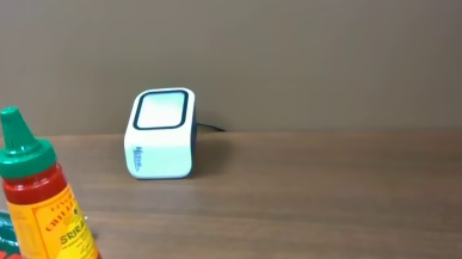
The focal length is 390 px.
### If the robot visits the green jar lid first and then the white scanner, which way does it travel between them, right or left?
Right

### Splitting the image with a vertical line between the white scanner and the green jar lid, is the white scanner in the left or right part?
Right

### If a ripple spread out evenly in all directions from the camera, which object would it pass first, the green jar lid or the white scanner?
The green jar lid

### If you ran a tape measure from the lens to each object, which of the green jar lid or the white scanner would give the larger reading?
The white scanner

